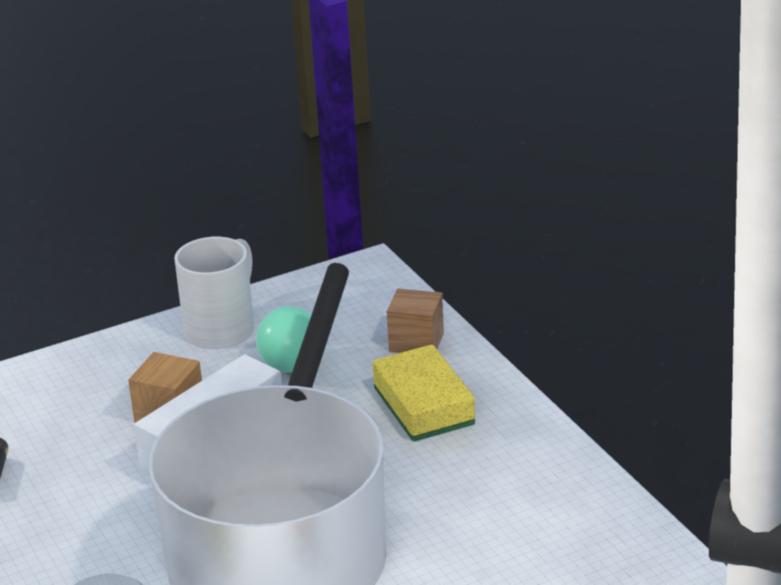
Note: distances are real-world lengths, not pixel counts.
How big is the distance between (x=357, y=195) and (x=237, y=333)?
1.342 metres

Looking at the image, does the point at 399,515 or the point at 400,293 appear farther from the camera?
the point at 400,293

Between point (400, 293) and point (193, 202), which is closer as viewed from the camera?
point (400, 293)

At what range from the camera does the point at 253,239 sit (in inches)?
145.80

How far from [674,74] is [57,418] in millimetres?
2539

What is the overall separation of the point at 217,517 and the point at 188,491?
4.0 cm

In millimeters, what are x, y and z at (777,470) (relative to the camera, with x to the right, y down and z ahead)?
(274, 126, 1386)

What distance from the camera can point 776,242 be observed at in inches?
49.51

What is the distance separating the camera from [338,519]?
1.609 meters

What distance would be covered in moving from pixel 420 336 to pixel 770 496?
0.632m

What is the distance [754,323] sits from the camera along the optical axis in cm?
130.6

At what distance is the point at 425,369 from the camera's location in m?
1.906

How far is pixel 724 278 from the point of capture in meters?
3.505

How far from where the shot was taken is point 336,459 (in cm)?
177.0

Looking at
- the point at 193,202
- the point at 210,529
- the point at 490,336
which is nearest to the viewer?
the point at 210,529

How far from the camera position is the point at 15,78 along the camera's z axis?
4354 mm

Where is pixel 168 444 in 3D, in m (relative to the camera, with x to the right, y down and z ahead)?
(-0.194, 0.132, 1.711)
